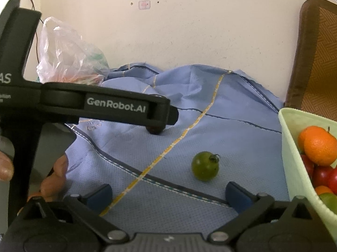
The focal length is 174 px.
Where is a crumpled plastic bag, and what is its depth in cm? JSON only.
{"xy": [67, 55], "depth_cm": 36.5}
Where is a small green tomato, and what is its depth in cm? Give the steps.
Pixel: (205, 166)
Opposite edges: (200, 181), (209, 151)
Apparent span = √((209 - 200)² + (181 - 151)²) = 31 px
Actual span ≈ 2.8 cm
Distance = focal length · actual span / apparent span = 174 · 2.8 / 31 = 15.7 cm
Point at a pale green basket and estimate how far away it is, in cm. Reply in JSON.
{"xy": [288, 139], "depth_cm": 12.8}
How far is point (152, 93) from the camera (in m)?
0.344
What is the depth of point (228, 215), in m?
0.132
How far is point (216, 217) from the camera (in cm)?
13.1
